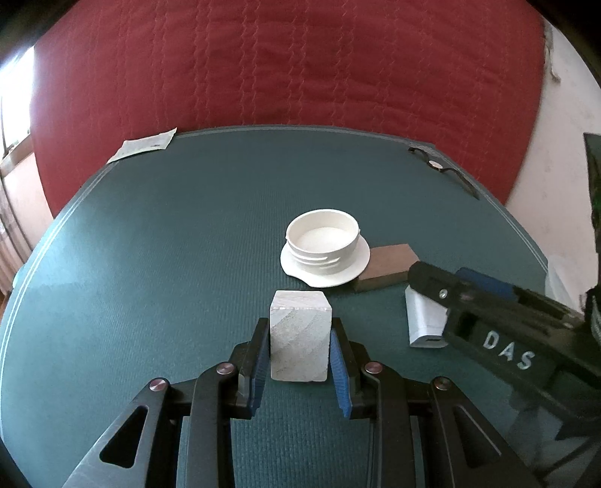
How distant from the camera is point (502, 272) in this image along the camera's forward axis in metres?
0.189

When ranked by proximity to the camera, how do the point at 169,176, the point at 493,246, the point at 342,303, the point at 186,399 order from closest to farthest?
the point at 186,399
the point at 342,303
the point at 493,246
the point at 169,176

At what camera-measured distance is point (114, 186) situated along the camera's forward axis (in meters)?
0.247

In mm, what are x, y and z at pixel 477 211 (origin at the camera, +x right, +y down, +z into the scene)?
(267, -79, 273)

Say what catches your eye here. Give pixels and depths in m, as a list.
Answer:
- green table mat (169, 262): 0.163 m
- white lid-like cup (324, 246): 0.152 m
- pale stone block (299, 339): 0.108 m
- charger (424, 322): 0.122 m
- paper slip (144, 148): 0.330 m
- red quilted backrest (285, 67): 0.346 m

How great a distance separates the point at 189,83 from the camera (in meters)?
0.330

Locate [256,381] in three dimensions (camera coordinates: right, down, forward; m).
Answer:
(-0.016, 0.042, 0.075)

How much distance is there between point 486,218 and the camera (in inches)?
10.45

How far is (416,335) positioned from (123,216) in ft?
0.967

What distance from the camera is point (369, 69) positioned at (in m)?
0.354

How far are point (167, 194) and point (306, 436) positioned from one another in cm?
26.7

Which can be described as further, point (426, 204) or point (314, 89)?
point (314, 89)

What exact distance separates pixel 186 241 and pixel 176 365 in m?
0.107

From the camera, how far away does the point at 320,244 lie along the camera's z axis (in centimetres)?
15.5

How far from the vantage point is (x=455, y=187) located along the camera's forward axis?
1.043 ft

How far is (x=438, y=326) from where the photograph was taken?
0.119 m

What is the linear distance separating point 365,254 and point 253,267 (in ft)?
0.266

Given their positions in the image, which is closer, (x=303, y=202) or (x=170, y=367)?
(x=170, y=367)
